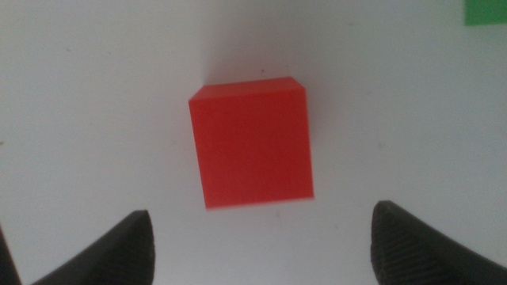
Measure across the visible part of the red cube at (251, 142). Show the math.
True size: about 4.6 cm
Edges: (196, 149), (309, 136)
Size in pixels = sqrt((309 - 196)^2 + (149 - 136)^2) = 114 px
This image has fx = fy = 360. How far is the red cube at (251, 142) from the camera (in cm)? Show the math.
Depth = focal length * true size / size in pixels = 360 * 4.6 / 114 = 14.5 cm
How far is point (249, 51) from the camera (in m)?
0.19
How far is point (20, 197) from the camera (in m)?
0.20
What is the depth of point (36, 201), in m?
0.20
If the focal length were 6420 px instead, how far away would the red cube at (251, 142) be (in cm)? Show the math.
Depth = focal length * true size / size in pixels = 6420 * 4.6 / 114 = 259.1 cm
